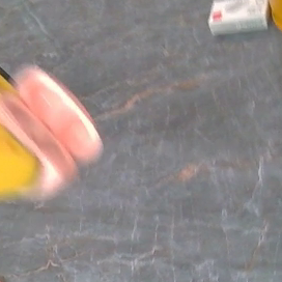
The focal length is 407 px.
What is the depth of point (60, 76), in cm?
49.2
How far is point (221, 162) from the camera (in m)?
0.34
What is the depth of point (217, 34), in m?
0.41
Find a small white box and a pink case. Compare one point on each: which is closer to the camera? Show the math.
Small white box: at (238, 11), depth ~ 38.5 cm
Pink case: at (49, 137), depth ~ 18.4 cm
Compare the depths: 18.4 < 38.5
Answer: pink case
